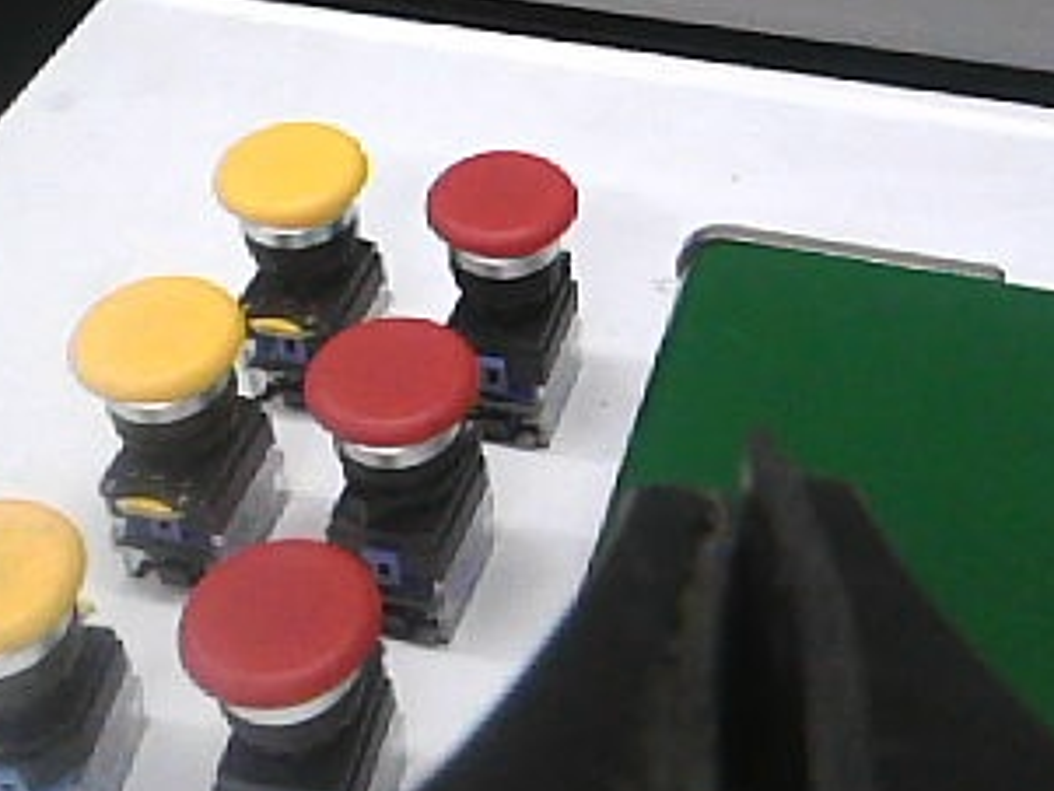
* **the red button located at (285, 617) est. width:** 38 mm
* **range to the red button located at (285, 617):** 338 mm
